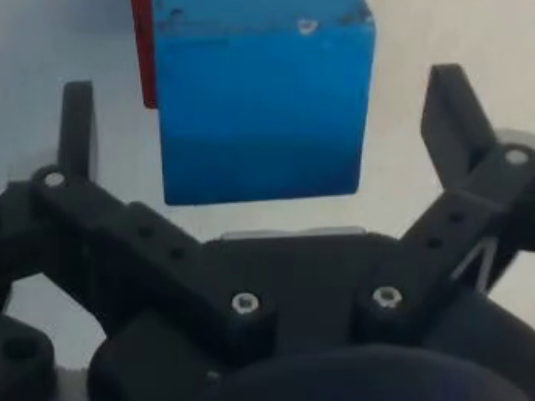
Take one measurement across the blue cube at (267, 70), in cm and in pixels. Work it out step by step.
True span ~ 4.9 cm
Edges: (158, 78), (370, 64)
Apparent span = sqrt((370 - 158)**2 + (78 - 64)**2) = 212 px
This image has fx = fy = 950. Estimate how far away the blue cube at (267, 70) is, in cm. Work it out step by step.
Depth = focal length * true span / apparent span = 950 * 4.9 / 212 = 22.0 cm
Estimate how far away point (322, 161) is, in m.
0.24
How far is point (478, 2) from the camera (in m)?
0.32
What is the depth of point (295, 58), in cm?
21.8
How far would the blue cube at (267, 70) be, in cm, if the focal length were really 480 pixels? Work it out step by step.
Depth = focal length * true span / apparent span = 480 * 4.9 / 212 = 11.1 cm
